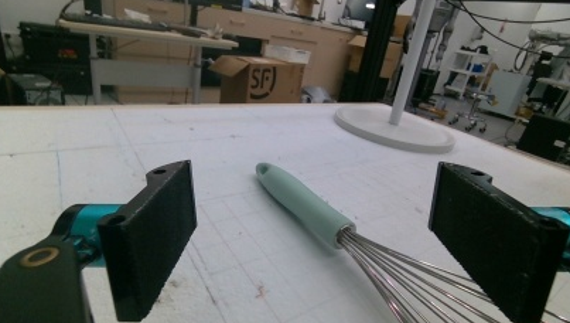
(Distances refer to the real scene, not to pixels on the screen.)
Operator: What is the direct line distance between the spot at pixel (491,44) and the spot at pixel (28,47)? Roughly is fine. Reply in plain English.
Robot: Approximately 510 cm.
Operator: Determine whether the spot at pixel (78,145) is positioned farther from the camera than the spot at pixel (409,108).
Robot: no
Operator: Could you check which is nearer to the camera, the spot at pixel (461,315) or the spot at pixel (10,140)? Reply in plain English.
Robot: The spot at pixel (461,315) sits closer.
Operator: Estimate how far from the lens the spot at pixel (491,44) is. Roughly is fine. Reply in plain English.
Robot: It's roughly 419 cm from the lens.
